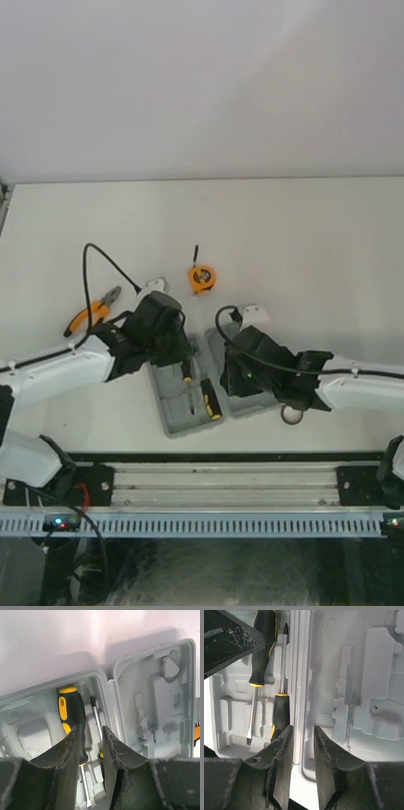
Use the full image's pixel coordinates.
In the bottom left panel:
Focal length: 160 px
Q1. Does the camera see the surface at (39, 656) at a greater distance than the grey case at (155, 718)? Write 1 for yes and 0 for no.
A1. 0

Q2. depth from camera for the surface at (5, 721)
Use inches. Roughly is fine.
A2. Roughly 6 in from the viewpoint.

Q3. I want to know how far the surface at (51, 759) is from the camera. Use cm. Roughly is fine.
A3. Roughly 7 cm.

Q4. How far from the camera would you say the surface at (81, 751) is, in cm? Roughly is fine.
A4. 17 cm or so.

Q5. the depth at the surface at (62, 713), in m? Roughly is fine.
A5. It's 0.15 m away.

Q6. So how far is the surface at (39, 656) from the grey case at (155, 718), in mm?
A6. Around 163 mm.

